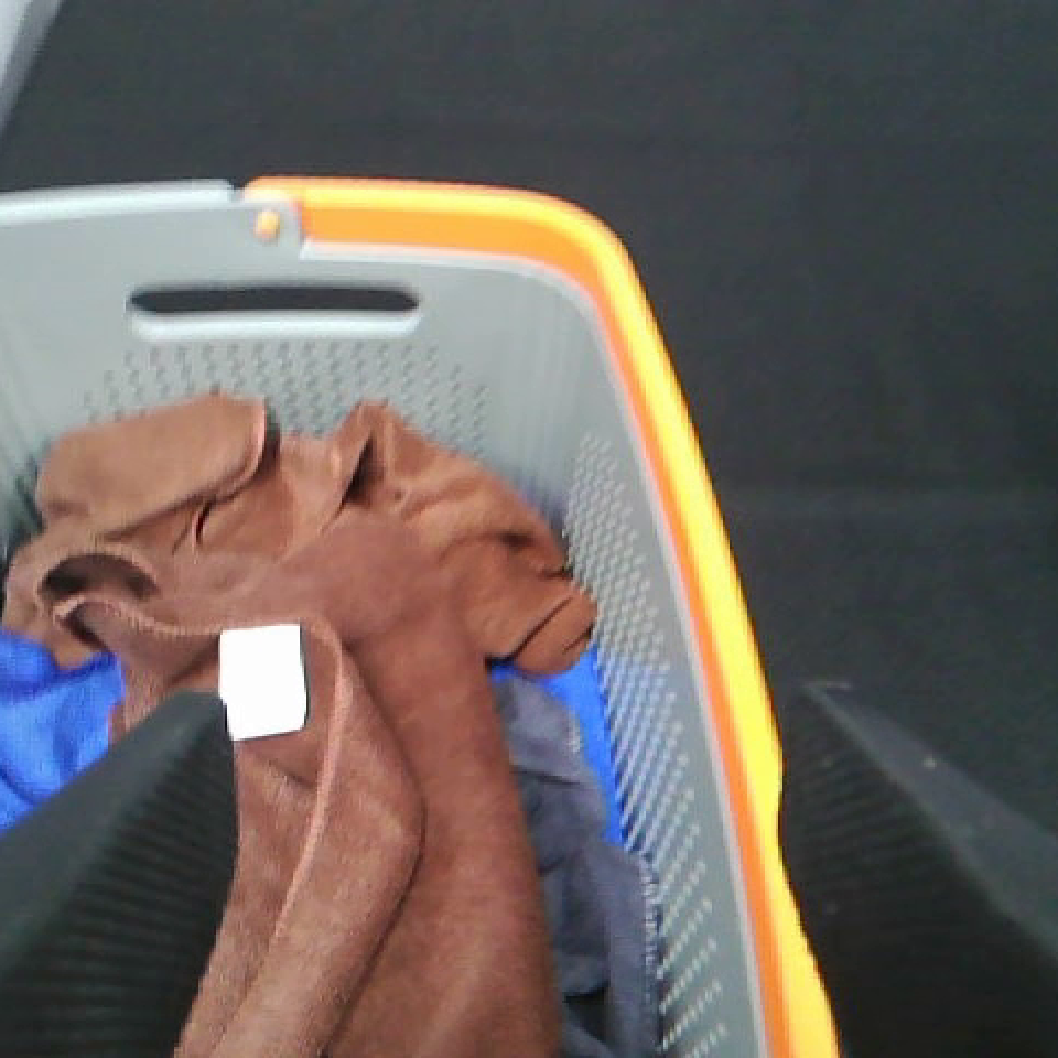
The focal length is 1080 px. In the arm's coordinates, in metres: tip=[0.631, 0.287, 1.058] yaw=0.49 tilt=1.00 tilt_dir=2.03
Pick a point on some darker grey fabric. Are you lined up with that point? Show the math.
Darker grey fabric: pixel (587, 904)
Where the gripper would land if lowered vertically: below the image
Offset right in the image ≈ 0.045 m
Offset up in the image ≈ 0.053 m
Image right, in the arm's axes = (cos(yaw), sin(yaw)) = (cos(0.49), sin(0.49)) = (0.882, 0.471)
Image up, in the arm's axes = (-sin(yaw), cos(yaw)) = (-0.471, 0.882)
Move = offset right × image right + offset up × image up = 0.045 × (0.882, 0.471) + 0.053 × (-0.471, 0.882) = (0.015, 0.068) m
Target = tip + move = (0.631, 0.287) + (0.015, 0.068) = (0.646, 0.355) m
Distance to move = √(0.015² + 0.068²) = 0.070 m
Lined up (within 0.02 m)? 0.070 ≥ 0.02, so no
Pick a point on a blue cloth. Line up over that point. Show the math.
Blue cloth: pixel (5, 739)
Where the gripper would land if lowered vertically: below the image
Offset right in the image ≈ -0.150 m
Offset up in the image ≈ 0.101 m
Image right, in the arm's axes = (cos(yaw), sin(yaw)) = (cos(0.49), sin(0.49)) = (0.882, 0.471)
Image up, in the arm's axes = (-sin(yaw), cos(yaw)) = (-0.471, 0.882)
Move = offset right × image right + offset up × image up = -0.150 × (0.882, 0.471) + 0.101 × (-0.471, 0.882) = (-0.180, 0.018) m
Target = tip + move = (0.631, 0.287) + (-0.180, 0.018) = (0.451, 0.305) m
Distance to move = √((-0.180)² + 0.018²) = 0.181 m
Lined up before moving (within 0.02 m)? 0.181 ≥ 0.02, so no
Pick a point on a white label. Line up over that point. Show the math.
White label: pixel (263, 682)
Where the gripper would land if lowered vertically: below the image
Offset right in the image ≈ -0.062 m
Offset up in the image ≈ 0.108 m
Image right, in the arm's axes = (cos(yaw), sin(yaw)) = (cos(0.49), sin(0.49)) = (0.882, 0.471)
Image up, in the arm's axes = (-sin(yaw), cos(yaw)) = (-0.471, 0.882)
Move = offset right × image right + offset up × image up = -0.062 × (0.882, 0.471) + 0.108 × (-0.471, 0.882) = (-0.106, 0.066) m
Target = tip + move = (0.631, 0.287) + (-0.106, 0.066) = (0.525, 0.353) m
Distance to move = √((-0.106)² + 0.066²) = 0.125 m
Lined up before moving (within 0.02 m)? 0.125 ≥ 0.02, so no
